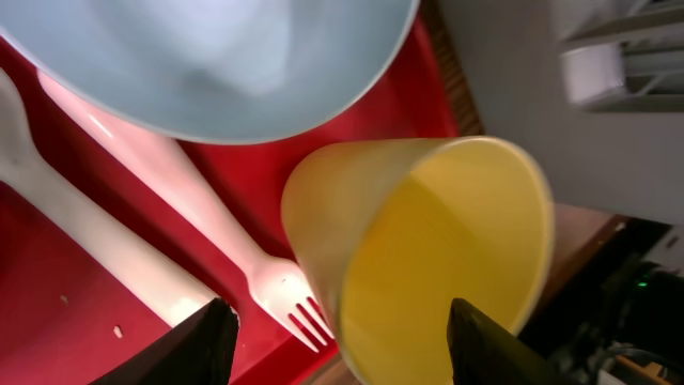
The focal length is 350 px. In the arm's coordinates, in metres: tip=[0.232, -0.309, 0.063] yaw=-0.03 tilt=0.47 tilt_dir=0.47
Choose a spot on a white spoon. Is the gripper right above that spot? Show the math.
White spoon: pixel (74, 231)
Where the gripper would land: (287, 247)
Offset right in the picture ≈ -0.073 m
Offset up in the picture ≈ 0.014 m
Picture right, in the arm's axes = (cos(yaw), sin(yaw)) = (cos(-0.03), sin(-0.03)) = (1.000, -0.030)
Picture up, in the arm's axes = (-sin(yaw), cos(yaw)) = (0.030, 1.000)
Move = offset right * picture right + offset up * picture up = -0.073 * (1.000, -0.030) + 0.014 * (0.030, 1.000) = (-0.073, 0.016) m
Goal = tip + move = (0.232, -0.309) + (-0.073, 0.016) = (0.159, -0.293) m
Distance to move = sqrt((-0.073)^2 + 0.016^2) = 0.075 m
Lined up (within 0.02 m)? 0.075 >= 0.02, so no
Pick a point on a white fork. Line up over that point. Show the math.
White fork: pixel (284, 299)
Where the gripper would land: (287, 247)
Offset right in the picture ≈ 0.003 m
Offset up in the picture ≈ -0.037 m
Picture right, in the arm's axes = (cos(yaw), sin(yaw)) = (cos(-0.03), sin(-0.03)) = (1.000, -0.030)
Picture up, in the arm's axes = (-sin(yaw), cos(yaw)) = (0.030, 1.000)
Move = offset right * picture right + offset up * picture up = 0.003 * (1.000, -0.030) + (-0.037) * (0.030, 1.000) = (0.002, -0.037) m
Goal = tip + move = (0.232, -0.309) + (0.002, -0.037) = (0.234, -0.346) m
Distance to move = sqrt(0.002^2 + (-0.037)^2) = 0.037 m
Lined up already (within 0.02 m)? 0.037 >= 0.02, so no
